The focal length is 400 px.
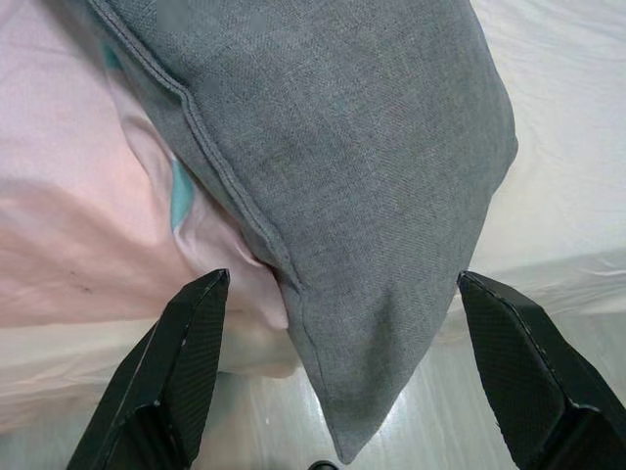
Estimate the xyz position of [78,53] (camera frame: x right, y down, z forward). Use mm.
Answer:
(-122, -93, 207)

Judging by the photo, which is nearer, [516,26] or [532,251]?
[532,251]

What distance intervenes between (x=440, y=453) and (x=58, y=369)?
2.105ft

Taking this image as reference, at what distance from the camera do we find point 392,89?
0.523 feet

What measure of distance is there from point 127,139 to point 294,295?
117 mm

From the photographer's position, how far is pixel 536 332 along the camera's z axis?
0.264 ft

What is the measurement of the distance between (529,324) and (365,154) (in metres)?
0.090

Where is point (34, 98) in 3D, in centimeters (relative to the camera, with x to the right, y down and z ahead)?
(-14.1, -6.7, 20.2)

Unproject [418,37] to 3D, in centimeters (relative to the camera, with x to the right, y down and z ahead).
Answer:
(4.8, -8.4, 17.1)

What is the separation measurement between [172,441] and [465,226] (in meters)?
0.171

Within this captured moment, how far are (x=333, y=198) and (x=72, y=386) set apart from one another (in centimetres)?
28.1

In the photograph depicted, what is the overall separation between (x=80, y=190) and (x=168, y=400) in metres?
0.169

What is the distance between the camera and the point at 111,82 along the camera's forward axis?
0.199 meters

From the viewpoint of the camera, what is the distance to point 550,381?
0.071m

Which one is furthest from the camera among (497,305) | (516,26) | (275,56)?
(516,26)

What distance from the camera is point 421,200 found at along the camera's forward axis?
17.1cm

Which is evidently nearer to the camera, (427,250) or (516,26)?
(427,250)

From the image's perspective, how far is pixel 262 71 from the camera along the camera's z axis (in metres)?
0.139

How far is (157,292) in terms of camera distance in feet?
0.805

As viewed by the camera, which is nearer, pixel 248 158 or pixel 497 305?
pixel 497 305

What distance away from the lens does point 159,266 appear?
0.735ft

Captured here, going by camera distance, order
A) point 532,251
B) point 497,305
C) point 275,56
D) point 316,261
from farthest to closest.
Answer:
point 532,251 > point 316,261 > point 275,56 > point 497,305

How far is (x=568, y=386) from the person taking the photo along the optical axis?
0.069 metres
